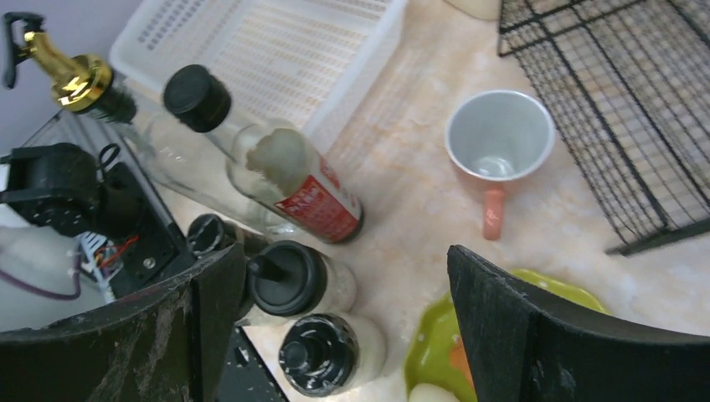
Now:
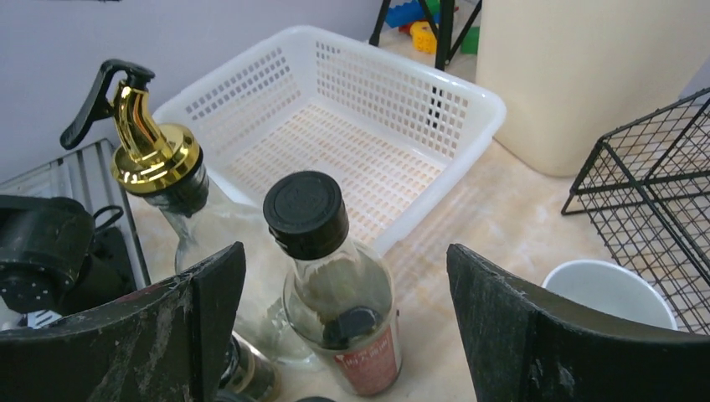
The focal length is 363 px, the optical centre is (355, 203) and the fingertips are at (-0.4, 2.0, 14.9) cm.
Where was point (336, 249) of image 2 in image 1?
[227, 119]
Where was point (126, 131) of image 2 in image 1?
[49, 67]
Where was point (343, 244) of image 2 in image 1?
[232, 114]
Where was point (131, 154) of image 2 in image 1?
[61, 84]
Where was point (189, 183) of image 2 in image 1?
[112, 96]
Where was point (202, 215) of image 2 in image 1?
[146, 122]
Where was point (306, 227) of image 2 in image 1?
[190, 106]
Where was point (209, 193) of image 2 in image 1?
[137, 101]
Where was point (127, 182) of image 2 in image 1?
[65, 105]
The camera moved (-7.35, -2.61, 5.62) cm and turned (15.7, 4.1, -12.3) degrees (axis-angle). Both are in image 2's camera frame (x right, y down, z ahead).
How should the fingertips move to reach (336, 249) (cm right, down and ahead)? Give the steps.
Same point in image 1: (227, 119)
Lens distortion: small
Corrected for the turn = (227, 119) rotated by (-15.7, -4.1, 12.3) degrees = (212, 191)
Disparity in x = 212 - 336 = -124 px
Pixels from centre = 212 - 355 = -143 px
Depth = (focal length * move right - pixels from centre * move ahead) / disparity = (363 * (-7.35) - (-143) * 5.62) / (-124) = (-2668.05 - (-803.66)) / (-124) = -1864.39 / (-124) = 15.0 cm
Right of the camera = (x - centre x) * depth / focal length = (336 - 355) * 15.0 / 363 = -0.8 cm
Down from the camera = (y - centre y) * depth / focal length = (249 - 203) * 15.0 / 363 = 1.9 cm
Offset = (right, down, depth) - fingertips = (-0.8, 1.9, 15.0) - (-0.4, 2.0, 14.9) = (-0.4, -0.1, 0.1) cm
If I closed now, would that point be between the fingertips? yes
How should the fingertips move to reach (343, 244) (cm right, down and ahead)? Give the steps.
Same point in image 1: (232, 114)
Lens distortion: small
Corrected for the turn = (232, 114) rotated by (-15.7, -4.1, 12.3) degrees = (219, 187)
Disparity in x = 219 - 343 = -124 px
Pixels from centre = 219 - 355 = -136 px
Depth = (focal length * move right - pixels from centre * move ahead) / disparity = (363 * (-7.35) - (-136) * 5.62) / (-124) = (-2668.05 - (-764.32)) / (-124) = -1903.73 / (-124) = 15.4 cm
Right of the camera = (x - centre x) * depth / focal length = (343 - 355) * 15.4 / 363 = -0.5 cm
Down from the camera = (y - centre y) * depth / focal length = (244 - 203) * 15.4 / 363 = 1.7 cm
Offset = (right, down, depth) - fingertips = (-0.5, 1.7, 15.4) - (-0.4, 2.0, 14.9) = (-0.1, -0.3, 0.5) cm
If I closed now, would that point be between the fingertips? maybe
